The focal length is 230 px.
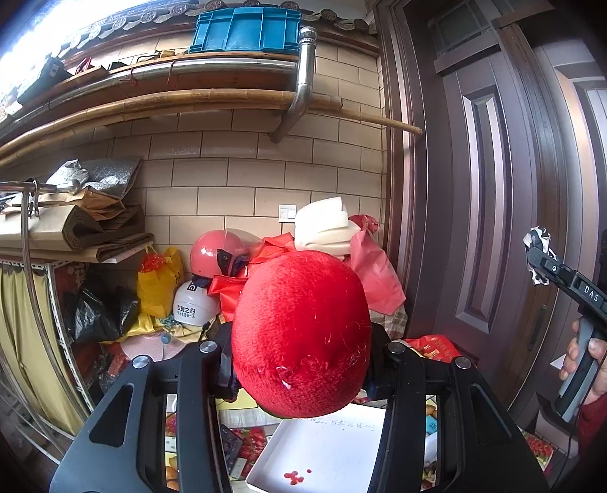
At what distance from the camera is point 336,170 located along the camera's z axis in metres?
1.148

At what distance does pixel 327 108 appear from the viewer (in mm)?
677

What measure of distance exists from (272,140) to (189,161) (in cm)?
41.1

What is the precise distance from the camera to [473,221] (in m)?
0.794

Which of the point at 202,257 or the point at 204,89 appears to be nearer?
the point at 204,89

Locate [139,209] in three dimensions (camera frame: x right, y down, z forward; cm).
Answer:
(-74.2, -17.9, 89.1)

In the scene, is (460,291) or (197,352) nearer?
(197,352)

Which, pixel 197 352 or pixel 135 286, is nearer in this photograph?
pixel 197 352

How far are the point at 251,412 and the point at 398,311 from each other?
0.693 metres

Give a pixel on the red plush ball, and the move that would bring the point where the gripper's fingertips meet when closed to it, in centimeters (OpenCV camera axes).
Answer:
[302,333], offset (0.1, -1.1, -6.7)

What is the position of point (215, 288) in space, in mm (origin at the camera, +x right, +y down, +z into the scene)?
(-298, 139, 782)

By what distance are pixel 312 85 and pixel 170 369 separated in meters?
0.729

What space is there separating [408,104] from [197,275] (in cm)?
122.5

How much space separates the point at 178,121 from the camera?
2.977 ft

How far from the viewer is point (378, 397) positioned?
0.065 metres

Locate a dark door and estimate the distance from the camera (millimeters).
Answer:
[492,189], 681 millimeters

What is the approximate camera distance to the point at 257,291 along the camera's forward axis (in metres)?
0.076

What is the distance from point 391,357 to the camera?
0.239 ft

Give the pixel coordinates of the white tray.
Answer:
(326, 451)

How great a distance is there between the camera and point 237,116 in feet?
3.212
